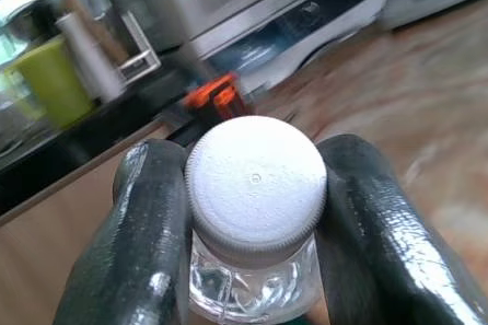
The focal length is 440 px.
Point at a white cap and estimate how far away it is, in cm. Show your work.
Position in the image: (254, 171)
Edge pixels: (256, 116), (256, 267)
Apparent size = 267 - 116 = 151 px
Actual size ≈ 3.1 cm
Distance from the camera = focal length * actual size / apparent size = 440 * 3.1 / 151 = 9.0 cm
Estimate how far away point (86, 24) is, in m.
1.00
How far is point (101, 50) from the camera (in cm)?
103.4
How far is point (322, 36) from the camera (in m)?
1.05
